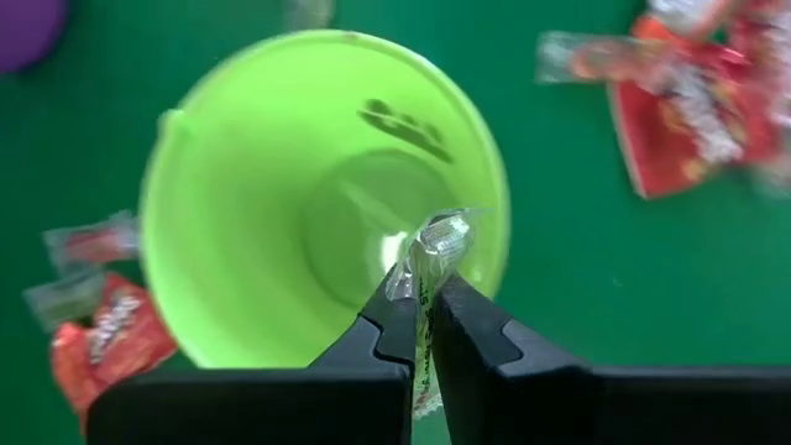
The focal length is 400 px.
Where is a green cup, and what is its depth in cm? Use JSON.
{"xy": [325, 142], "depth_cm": 24.5}
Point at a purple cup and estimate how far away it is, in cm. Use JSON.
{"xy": [22, 31], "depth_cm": 30.6}
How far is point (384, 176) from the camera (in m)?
0.263
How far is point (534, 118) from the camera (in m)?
0.247
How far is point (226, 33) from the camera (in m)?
0.300
